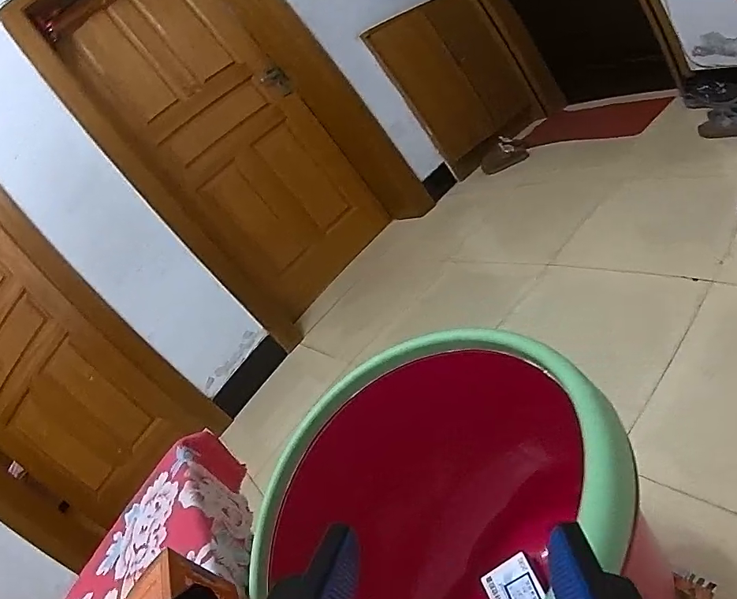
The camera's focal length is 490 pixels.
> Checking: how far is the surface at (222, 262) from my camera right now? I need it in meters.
Somewhere near 1.86 meters.
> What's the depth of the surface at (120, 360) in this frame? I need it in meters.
The surface at (120, 360) sits about 1.84 meters away.
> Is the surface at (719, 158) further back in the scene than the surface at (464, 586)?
Yep
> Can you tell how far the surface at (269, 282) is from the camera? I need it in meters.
It's 2.17 meters away.
